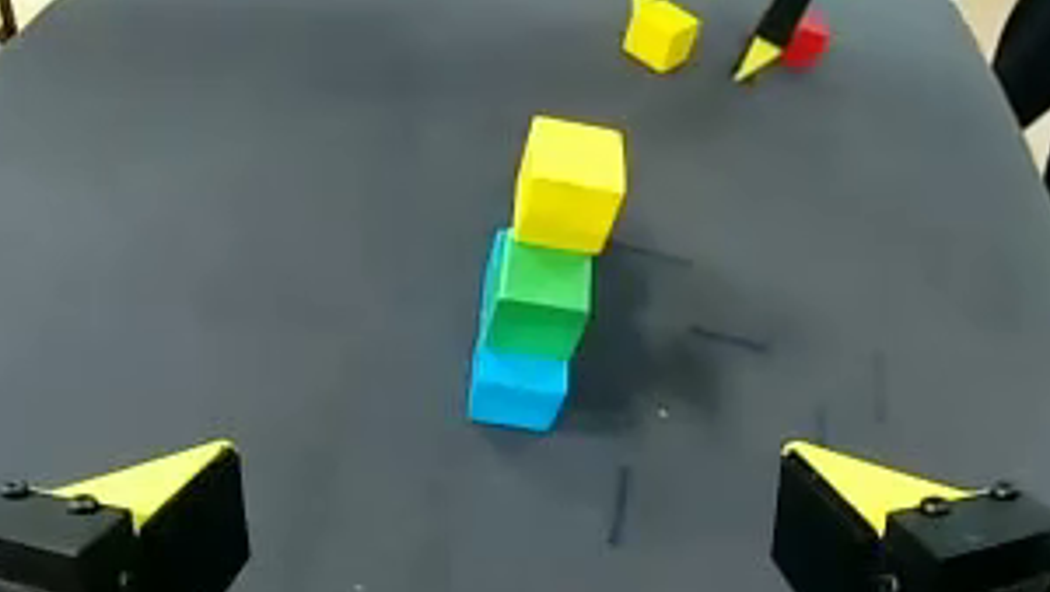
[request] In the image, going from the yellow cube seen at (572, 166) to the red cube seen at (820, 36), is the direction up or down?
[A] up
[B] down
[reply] A
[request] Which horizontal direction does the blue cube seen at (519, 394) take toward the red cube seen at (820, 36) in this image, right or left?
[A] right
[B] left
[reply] A
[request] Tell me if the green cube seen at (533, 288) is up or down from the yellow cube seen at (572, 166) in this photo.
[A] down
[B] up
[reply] A
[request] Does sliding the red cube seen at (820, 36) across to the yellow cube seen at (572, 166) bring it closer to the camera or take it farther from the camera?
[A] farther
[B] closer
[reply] B
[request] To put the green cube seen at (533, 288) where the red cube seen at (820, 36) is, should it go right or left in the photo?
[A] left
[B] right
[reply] B
